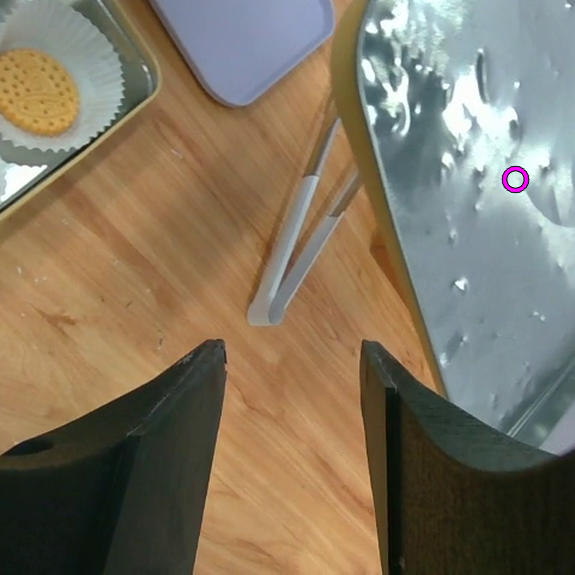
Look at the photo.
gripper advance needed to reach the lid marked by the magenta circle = 2.4 in
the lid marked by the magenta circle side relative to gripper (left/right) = Right
